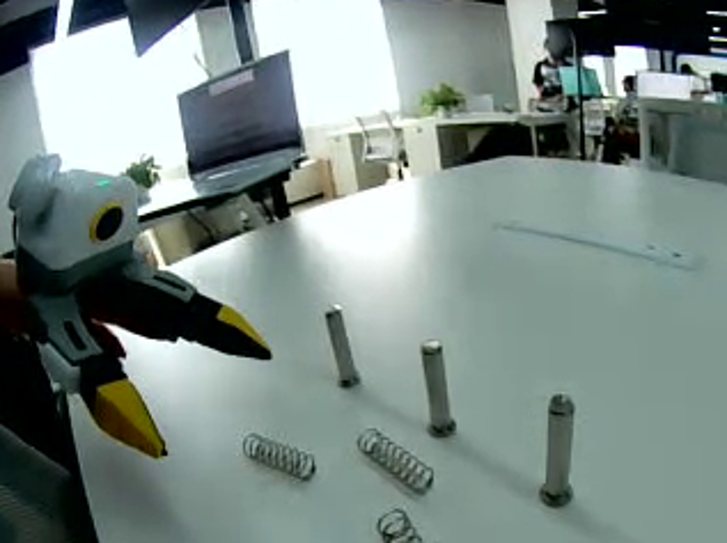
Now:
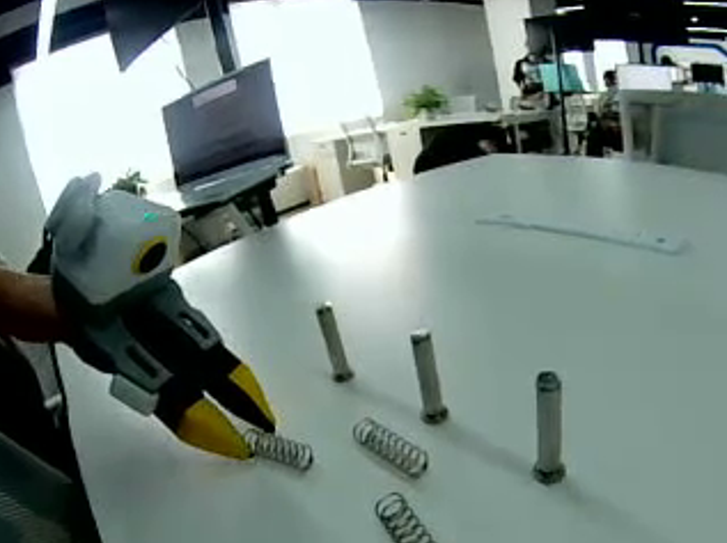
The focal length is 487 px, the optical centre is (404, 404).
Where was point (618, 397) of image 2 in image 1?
[628, 418]
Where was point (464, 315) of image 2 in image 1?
[475, 320]
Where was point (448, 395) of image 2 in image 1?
[455, 407]
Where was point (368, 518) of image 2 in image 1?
[369, 534]
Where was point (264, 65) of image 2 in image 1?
[283, 56]
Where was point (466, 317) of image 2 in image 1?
[477, 323]
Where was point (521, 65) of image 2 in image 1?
[541, 67]
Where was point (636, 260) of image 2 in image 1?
[651, 273]
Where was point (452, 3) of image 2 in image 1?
[474, 2]
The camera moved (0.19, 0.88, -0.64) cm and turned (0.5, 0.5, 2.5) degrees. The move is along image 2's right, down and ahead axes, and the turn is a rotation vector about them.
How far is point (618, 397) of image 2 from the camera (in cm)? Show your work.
In image 1: (628, 418)
Lens distortion: too large to triangulate
Depth by eye: about 27.7 cm
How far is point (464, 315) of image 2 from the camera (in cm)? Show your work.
In image 1: (475, 320)
Lens distortion: small
Without the rotation = (475, 320) rotated by (-0.5, -0.5, -2.5) degrees = (467, 322)
Shift in y = 322 - 315 = 7 px, too small to triangulate
Depth by eye: about 40.0 cm
